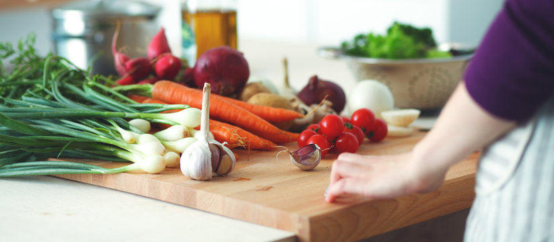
What would the metal bowl at (411, 74) measure tip to tip? Roughly is fine. Tell me briefly.
=> I'd put the metal bowl at (411, 74) at 22 centimetres.
Between the carrot bunch at (230, 117) and the metal bowl at (411, 74), how far is it? Roughly is fine. Tell me briefly.
=> The distance is about 33 centimetres.
